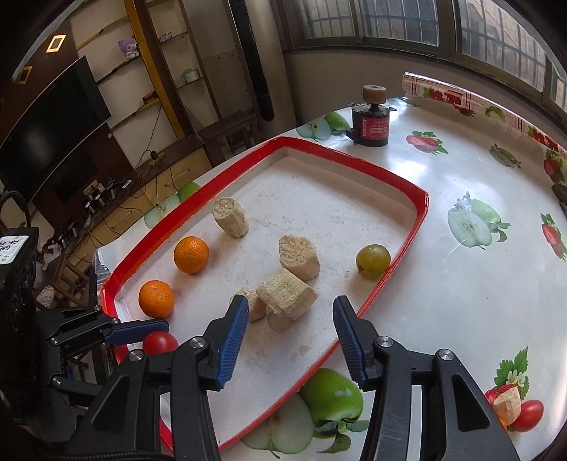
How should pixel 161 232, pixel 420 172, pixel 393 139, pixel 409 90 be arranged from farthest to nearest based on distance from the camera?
1. pixel 409 90
2. pixel 393 139
3. pixel 420 172
4. pixel 161 232

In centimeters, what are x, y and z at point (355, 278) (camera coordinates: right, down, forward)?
(5.3, 2.8, 17.0)

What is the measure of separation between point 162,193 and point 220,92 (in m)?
1.00

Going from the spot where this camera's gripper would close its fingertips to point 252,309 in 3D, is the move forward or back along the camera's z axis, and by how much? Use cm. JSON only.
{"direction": "forward", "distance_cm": 2.2}

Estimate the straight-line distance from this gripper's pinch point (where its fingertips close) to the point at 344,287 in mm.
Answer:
58

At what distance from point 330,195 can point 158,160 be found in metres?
1.82

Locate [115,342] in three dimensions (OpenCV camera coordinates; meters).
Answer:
(-0.140, 0.079, 0.120)

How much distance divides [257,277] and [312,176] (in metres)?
0.14

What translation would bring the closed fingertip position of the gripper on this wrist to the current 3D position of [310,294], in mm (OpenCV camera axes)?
(14, -2, 15)

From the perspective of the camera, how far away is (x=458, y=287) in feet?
0.47

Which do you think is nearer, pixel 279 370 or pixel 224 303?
pixel 279 370

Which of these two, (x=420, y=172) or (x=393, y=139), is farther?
(x=393, y=139)

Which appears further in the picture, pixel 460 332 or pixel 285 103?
pixel 285 103

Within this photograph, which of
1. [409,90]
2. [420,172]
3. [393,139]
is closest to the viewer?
[420,172]

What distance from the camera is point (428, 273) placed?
0.16 meters

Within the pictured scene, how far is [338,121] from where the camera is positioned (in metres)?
0.32

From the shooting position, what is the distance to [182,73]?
1.24 metres

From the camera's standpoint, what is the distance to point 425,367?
0.06 m

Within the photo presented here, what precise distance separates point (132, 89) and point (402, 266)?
6.927ft

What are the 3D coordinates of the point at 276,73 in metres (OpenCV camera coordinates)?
(-0.106, -1.409, 1.403)

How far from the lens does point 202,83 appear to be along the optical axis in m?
1.37

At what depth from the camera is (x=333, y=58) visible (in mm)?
1157

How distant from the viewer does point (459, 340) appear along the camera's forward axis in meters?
0.12

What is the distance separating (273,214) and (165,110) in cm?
191.7

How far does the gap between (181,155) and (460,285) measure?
1782 millimetres

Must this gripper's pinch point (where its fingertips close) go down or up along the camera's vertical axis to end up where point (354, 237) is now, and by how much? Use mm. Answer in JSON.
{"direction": "up", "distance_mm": 42}

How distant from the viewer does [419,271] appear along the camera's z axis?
0.16 meters
